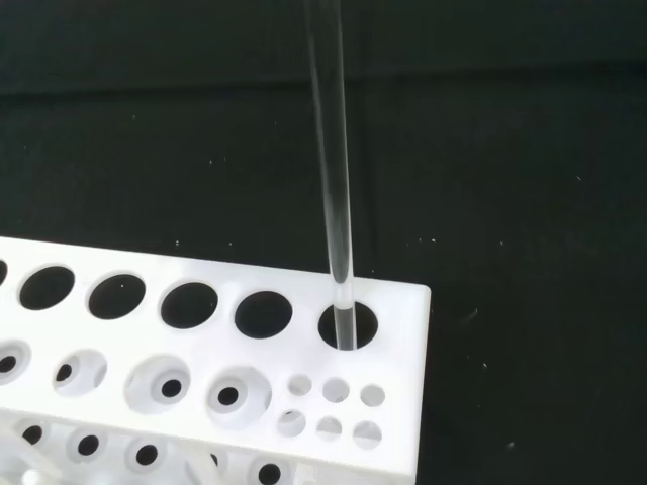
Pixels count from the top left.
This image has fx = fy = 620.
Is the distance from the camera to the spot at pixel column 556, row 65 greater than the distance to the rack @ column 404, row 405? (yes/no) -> Yes
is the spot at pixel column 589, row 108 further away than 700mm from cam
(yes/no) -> No
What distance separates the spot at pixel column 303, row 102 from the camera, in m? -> 0.431m
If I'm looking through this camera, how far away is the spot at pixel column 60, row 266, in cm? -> 24.8cm
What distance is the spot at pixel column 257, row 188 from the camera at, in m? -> 0.384m
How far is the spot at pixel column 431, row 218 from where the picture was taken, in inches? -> 14.2in
